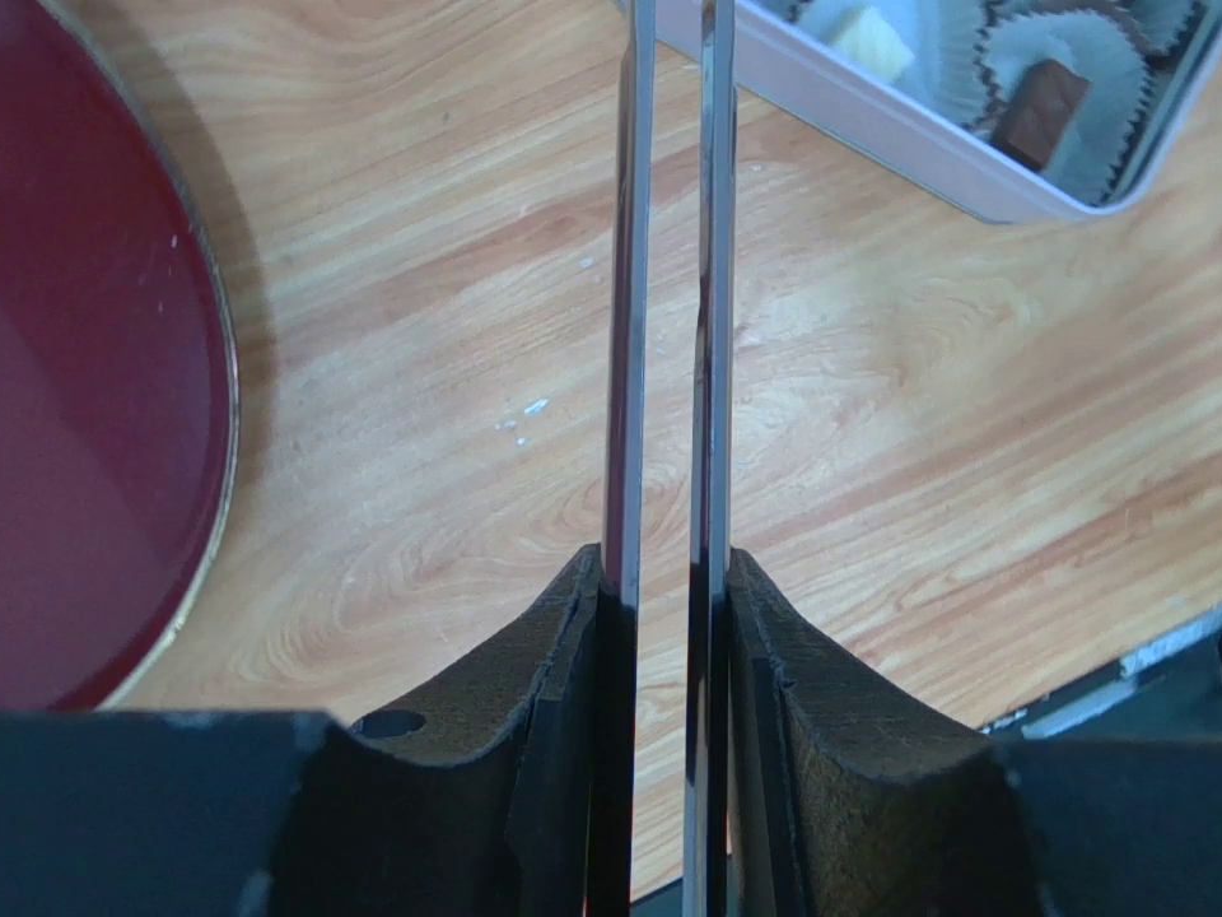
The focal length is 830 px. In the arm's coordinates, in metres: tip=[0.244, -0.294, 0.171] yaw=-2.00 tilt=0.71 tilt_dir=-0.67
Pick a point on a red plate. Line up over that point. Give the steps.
Red plate: at (42, 422)
Where the gripper would land: (582, 438)
Gap right in the image ≈ -0.175 m
Gap up in the image ≈ 0.010 m
Image right, in the arm's axes = (cos(yaw), sin(yaw)) = (cos(-2.00), sin(-2.00)) = (-0.416, -0.909)
Image up, in the arm's axes = (-sin(yaw), cos(yaw)) = (0.909, -0.416)
Move = gap right × image right + gap up × image up = -0.175 × (-0.416, -0.909) + 0.010 × (0.909, -0.416) = (0.082, 0.155) m
Target = tip + move = (0.244, -0.294) + (0.082, 0.155) = (0.326, -0.139) m
Length of the move = √(0.082² + 0.155²) = 0.175 m
Lined up before the move (within 0.02 m)? 0.175 ≥ 0.02, so no
